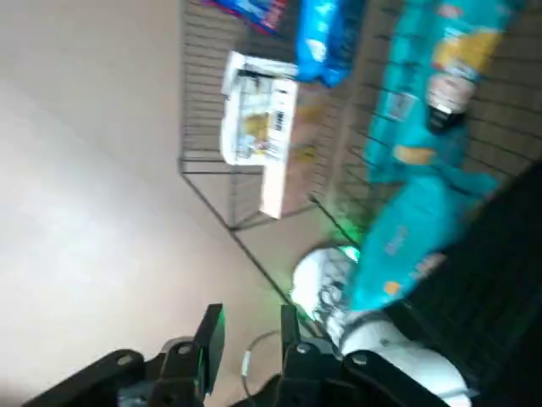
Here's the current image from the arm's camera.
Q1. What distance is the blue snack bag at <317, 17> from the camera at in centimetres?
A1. 30.8 cm

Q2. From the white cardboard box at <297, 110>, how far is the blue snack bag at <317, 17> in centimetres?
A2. 8.8 cm

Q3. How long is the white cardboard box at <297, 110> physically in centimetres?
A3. 14.8 cm

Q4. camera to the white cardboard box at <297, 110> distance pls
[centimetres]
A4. 34.4 cm

